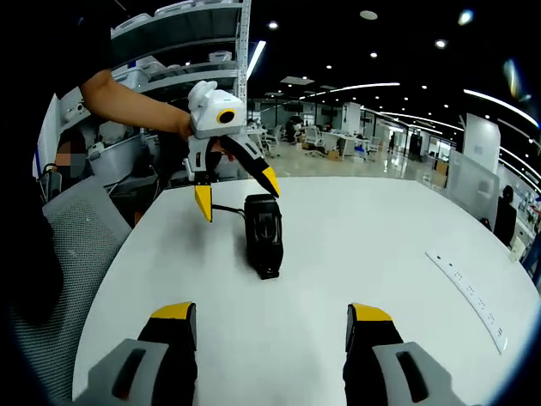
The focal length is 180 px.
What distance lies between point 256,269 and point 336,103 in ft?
19.249

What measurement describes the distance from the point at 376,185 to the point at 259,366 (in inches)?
26.00

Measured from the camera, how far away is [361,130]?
4.779 meters

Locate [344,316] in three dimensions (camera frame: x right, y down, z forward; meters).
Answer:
(0.083, 0.125, 0.161)

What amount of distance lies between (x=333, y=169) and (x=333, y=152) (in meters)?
1.029

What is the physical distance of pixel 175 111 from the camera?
0.889 feet

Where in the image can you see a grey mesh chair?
[69,245]

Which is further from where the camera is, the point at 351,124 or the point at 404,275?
the point at 351,124

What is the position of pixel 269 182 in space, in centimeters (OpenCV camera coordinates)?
(-0.2, -3.0, 26.2)

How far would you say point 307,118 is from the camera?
4.850 metres

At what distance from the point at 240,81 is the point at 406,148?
17.545 ft

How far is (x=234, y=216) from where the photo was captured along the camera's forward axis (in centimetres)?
36.6

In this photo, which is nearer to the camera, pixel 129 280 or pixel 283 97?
pixel 129 280

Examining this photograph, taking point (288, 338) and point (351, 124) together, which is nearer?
point (288, 338)

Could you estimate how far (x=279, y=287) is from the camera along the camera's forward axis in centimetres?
20.5

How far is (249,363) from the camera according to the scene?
115 mm

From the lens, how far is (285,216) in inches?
14.47

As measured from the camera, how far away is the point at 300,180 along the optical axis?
1.941 ft
